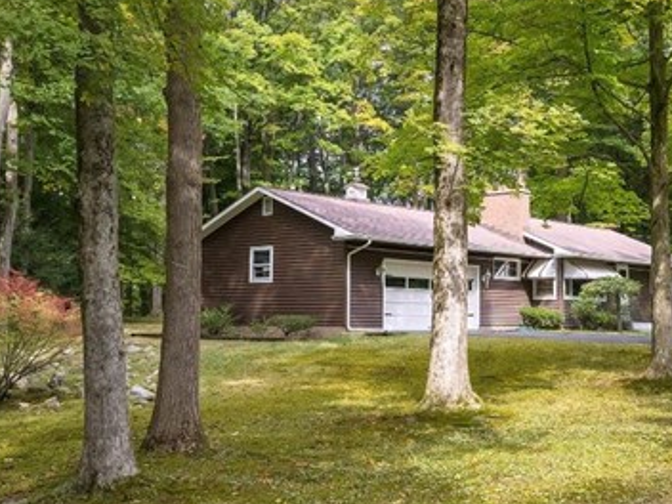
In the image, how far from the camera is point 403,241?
2494 centimetres

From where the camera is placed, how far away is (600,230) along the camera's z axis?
39389 mm

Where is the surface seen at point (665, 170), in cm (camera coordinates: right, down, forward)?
(557, -137, 1446)

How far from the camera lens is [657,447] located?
9063mm

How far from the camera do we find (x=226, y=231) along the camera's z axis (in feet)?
89.3

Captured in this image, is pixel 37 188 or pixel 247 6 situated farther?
pixel 247 6

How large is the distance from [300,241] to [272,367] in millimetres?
8335

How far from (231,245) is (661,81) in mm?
15496

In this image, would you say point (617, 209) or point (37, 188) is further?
point (37, 188)

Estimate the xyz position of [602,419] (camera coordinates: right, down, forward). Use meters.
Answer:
(3.39, 2.12, 11.06)

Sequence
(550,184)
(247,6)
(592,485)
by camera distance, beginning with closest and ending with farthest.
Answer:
(592,485) < (550,184) < (247,6)

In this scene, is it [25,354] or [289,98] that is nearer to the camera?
[25,354]

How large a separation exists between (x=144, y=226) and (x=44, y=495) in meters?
22.7

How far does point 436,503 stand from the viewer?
692 centimetres

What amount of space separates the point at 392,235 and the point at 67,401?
13.2m

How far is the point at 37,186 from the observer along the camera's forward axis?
2968cm

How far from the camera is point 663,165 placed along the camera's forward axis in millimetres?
14522

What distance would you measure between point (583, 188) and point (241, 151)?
23358mm

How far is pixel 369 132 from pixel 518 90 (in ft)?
89.4

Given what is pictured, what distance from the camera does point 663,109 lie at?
14392 millimetres

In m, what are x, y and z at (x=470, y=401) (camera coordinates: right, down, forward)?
(1.80, 2.00, 11.63)

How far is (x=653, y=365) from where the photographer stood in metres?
14.1

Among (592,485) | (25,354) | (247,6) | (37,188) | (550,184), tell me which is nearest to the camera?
(592,485)
